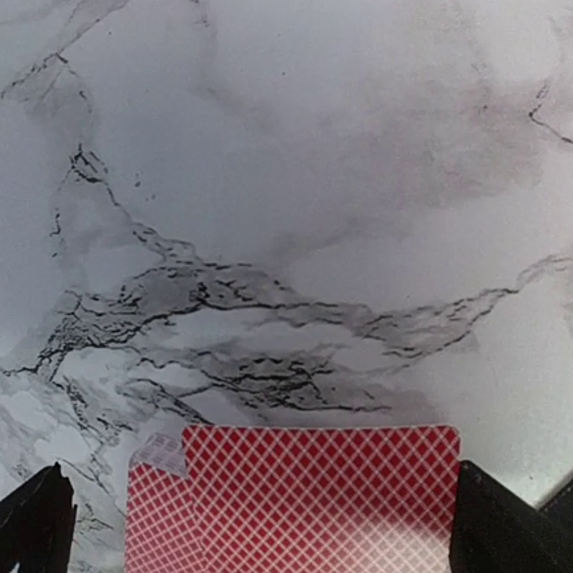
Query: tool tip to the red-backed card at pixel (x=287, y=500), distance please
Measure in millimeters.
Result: 8 millimetres.
